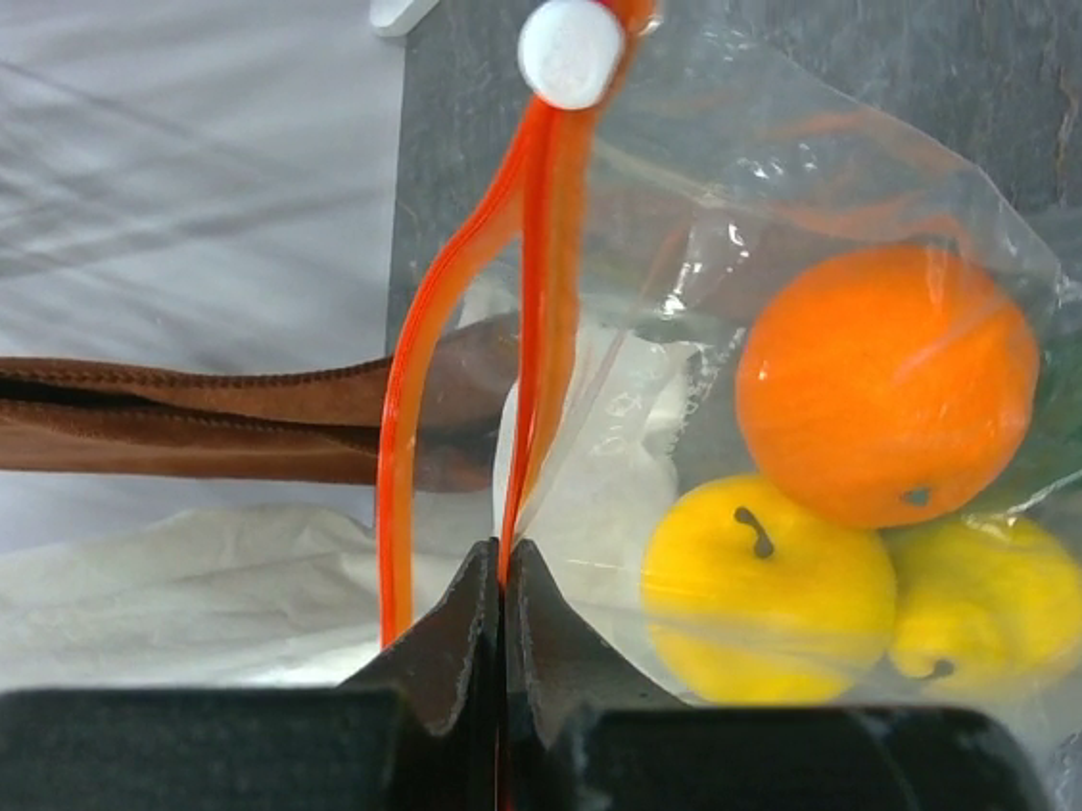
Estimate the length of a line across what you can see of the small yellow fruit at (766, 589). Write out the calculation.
True span: about 7.9 cm
Edges: (641, 589), (894, 589)
Span in pixels = 894 - 641 = 253 px
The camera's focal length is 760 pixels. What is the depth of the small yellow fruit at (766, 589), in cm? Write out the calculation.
Depth = focal length * true span / span in pixels = 760 * 7.9 / 253 = 23.7 cm
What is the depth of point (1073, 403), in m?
0.258
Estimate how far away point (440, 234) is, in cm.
62.9
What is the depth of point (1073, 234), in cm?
27.7
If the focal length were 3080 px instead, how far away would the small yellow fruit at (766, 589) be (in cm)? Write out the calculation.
Depth = focal length * true span / span in pixels = 3080 * 7.9 / 253 = 96.2 cm
